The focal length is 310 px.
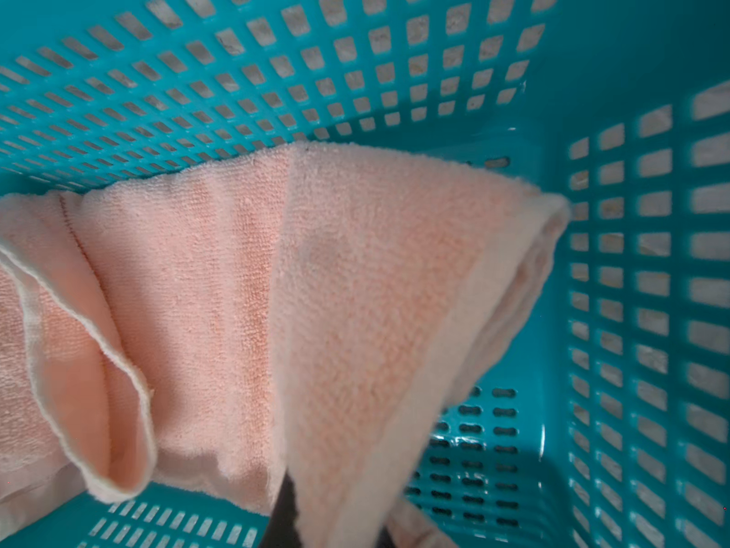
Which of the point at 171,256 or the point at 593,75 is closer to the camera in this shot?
the point at 593,75

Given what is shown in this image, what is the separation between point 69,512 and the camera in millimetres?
180

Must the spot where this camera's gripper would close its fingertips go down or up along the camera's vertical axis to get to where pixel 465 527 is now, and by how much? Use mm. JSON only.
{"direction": "down", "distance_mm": 77}

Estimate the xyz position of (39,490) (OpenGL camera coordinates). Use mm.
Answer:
(-205, -129, -168)

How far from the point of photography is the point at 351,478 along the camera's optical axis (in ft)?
0.218

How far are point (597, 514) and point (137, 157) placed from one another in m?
0.268

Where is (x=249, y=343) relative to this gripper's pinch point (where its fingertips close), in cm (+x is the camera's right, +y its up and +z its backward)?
(-4.5, 1.6, -5.5)

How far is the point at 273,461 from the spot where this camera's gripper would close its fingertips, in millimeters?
86

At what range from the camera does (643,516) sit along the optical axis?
0.428 feet

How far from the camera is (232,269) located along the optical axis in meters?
0.145

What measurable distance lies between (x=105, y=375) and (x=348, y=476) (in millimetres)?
187

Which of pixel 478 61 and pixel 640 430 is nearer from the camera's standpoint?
pixel 478 61

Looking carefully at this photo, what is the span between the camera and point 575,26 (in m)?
0.093

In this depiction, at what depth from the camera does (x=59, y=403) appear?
0.490ft

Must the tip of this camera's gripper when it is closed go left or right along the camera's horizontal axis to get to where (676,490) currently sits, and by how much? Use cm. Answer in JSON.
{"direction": "right", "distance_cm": 11.4}

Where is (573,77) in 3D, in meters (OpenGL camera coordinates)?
(0.068, 0.061, -0.111)

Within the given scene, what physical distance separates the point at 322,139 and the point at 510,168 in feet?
0.281

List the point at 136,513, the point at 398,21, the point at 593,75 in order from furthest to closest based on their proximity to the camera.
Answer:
the point at 136,513 > the point at 593,75 > the point at 398,21

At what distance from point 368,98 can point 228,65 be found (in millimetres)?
52

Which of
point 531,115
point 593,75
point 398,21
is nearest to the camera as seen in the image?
point 398,21

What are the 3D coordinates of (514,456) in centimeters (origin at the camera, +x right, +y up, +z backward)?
(7.4, -8.7, -16.8)

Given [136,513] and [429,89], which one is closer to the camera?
[429,89]

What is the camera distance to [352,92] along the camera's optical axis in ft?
0.377

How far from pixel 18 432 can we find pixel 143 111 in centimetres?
18.5

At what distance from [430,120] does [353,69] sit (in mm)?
46

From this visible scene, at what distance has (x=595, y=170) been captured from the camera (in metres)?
0.129

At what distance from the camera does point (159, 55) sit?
0.090m
